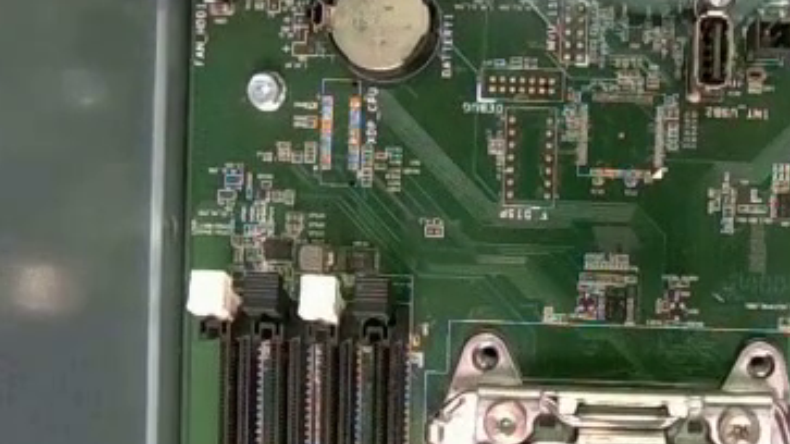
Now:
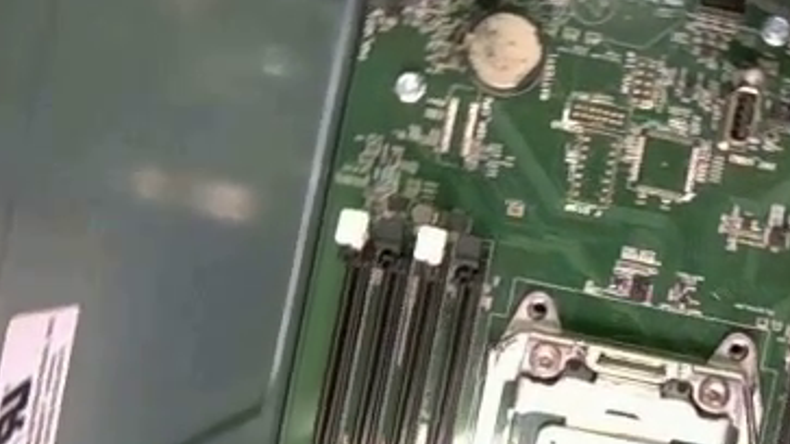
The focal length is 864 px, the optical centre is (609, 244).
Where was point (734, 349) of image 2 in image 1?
[755, 363]
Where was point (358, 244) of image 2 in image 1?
[222, 314]
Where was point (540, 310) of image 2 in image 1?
[490, 356]
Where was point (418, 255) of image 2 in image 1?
[307, 315]
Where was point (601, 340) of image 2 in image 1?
[577, 383]
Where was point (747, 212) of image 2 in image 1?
[741, 179]
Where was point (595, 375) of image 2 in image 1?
[575, 432]
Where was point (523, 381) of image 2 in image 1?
out of view
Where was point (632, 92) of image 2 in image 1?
[561, 47]
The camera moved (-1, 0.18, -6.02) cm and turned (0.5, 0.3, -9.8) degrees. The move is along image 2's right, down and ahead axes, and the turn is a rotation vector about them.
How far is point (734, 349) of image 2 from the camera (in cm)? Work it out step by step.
In image 1: (755, 363)
Lens distortion: small
With the camera's turn undone = (755, 363) rotated by (-0.5, -0.3, 9.8) degrees = (728, 393)
Parallax in y = 393 - 349 = 44 px
Pixels from centre = 393 - 244 = 149 px
Depth = (focal length · move down - pixels from centre · move ahead) / parallax = (864 · 0.18 - 149 · (-6.02)) / 44 = (155.52 - (-896.98)) / 44 = 1052.5 / 44 = 23.9 cm
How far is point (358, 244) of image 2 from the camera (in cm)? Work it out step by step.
In image 1: (222, 314)
Lens distortion: small
With the camera's turn undone = (222, 314) rotated by (-0.5, -0.3, 9.8) degrees = (209, 254)
Parallax in x = 209 - 358 = -149 px
Pixels from centre = 209 - 609 = -400 px
Depth = (focal length · move right - pixels from centre · move ahead) / parallax = (864 · (-1) - (-400) · (-6.02)) / (-149) = (-864 - 2408) / (-149) = -3272 / (-149) = 22.0 cm
